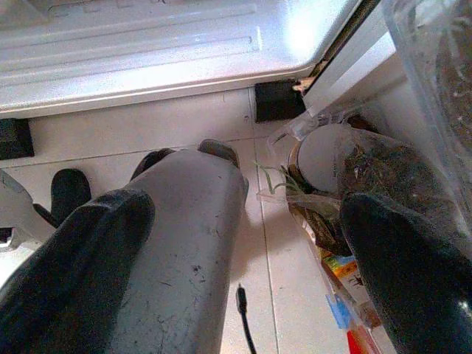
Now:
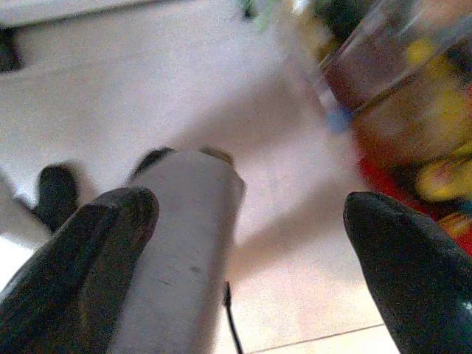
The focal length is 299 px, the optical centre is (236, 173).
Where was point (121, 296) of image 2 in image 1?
on the gripper
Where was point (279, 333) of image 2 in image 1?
out of view
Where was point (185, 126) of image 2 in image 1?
hidden
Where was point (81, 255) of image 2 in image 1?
on the gripper
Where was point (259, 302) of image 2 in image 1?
out of view
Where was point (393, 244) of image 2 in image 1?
on the gripper
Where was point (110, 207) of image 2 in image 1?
on the gripper
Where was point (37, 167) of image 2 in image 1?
hidden
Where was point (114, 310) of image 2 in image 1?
on the gripper
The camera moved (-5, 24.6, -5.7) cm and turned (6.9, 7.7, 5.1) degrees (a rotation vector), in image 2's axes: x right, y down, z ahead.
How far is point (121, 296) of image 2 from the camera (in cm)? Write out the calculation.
Match in image 1: it moves with the camera, so can't triangulate
Depth ≈ 7.9 cm
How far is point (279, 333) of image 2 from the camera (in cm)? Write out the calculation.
Match in image 1: out of view, so can't triangulate
Depth ≈ 56.2 cm
